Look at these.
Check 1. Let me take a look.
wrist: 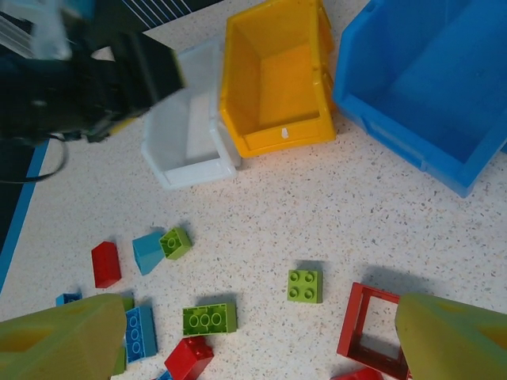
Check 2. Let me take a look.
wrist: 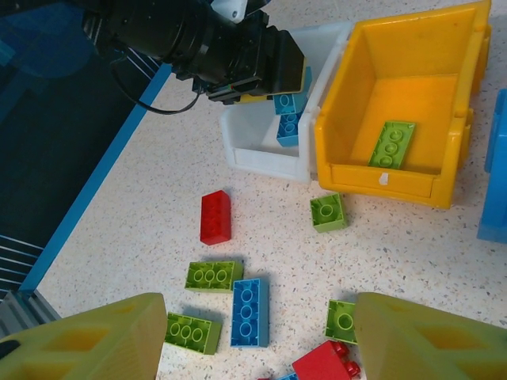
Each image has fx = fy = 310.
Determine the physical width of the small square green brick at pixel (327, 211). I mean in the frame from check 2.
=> Roughly 3.3 centimeters.
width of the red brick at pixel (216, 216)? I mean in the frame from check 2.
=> 3.8 centimeters wide.
